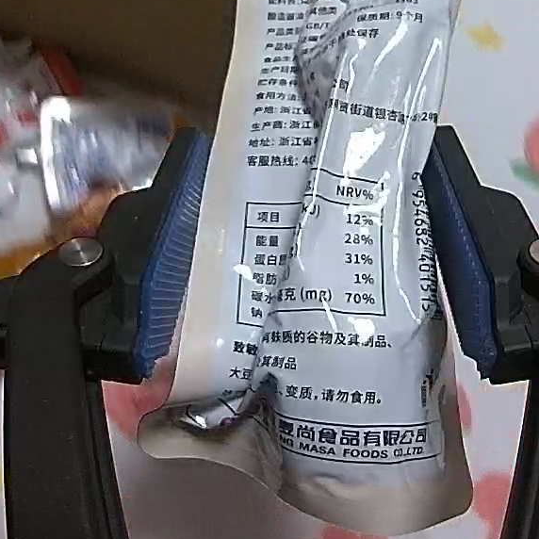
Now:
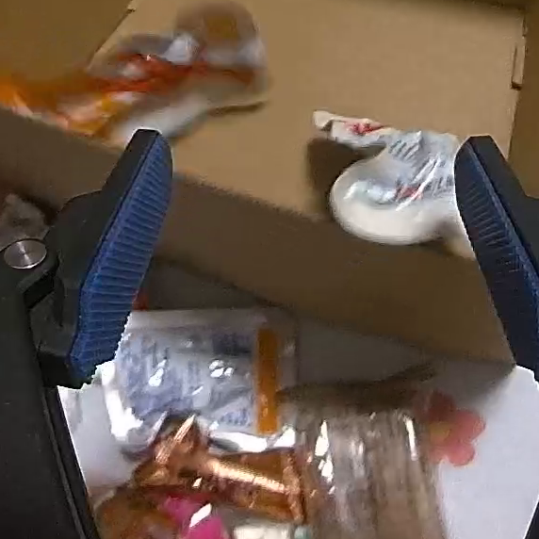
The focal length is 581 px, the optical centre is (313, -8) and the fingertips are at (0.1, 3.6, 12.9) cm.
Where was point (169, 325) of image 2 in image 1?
[98, 110]
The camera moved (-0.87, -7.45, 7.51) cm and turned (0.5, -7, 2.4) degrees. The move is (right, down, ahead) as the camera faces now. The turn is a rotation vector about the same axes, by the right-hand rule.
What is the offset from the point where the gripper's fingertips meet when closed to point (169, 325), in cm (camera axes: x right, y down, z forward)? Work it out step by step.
In image 1: (98, 110)
Lens distortion: too large to triangulate
Depth by eye ≈ 21.1 cm
Right of the camera ≈ -6.1 cm
Down from the camera ≈ 14.1 cm
From the fingertips = (right, down, depth) - fingertips = (-6.1, 14.1, 21.1) - (0.1, 3.6, 12.9) = (-6.2, 10.5, 8.2) cm
If I closed now, would that point be between the fingertips? no
